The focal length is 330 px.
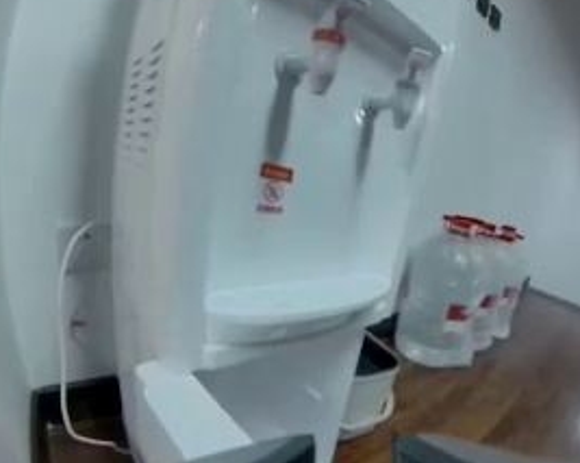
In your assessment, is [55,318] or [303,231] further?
[55,318]

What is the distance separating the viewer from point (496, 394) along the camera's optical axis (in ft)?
2.741

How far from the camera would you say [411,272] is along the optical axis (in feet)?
3.347

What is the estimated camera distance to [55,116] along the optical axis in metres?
0.465

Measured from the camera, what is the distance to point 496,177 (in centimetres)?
132.8

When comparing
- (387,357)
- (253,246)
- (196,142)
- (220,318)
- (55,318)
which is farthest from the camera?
(387,357)

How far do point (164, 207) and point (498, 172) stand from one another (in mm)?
1538

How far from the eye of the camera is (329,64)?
23.0 cm

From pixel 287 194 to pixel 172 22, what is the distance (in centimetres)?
17.2

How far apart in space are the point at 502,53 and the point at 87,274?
1.598 metres

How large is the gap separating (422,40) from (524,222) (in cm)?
183.5

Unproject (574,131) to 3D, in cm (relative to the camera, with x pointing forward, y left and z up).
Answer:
(186.9, -203.7, 80.7)

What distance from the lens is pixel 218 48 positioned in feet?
0.651

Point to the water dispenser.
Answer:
(279, 92)

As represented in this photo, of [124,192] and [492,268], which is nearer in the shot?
[124,192]

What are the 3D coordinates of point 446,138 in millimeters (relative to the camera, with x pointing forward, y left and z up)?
(1053, -533, 337)

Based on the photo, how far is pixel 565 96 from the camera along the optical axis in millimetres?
1644

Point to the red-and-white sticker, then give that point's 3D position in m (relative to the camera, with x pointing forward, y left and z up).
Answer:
(272, 190), at (0.286, 0.015, 0.036)

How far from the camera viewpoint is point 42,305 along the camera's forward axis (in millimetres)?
508
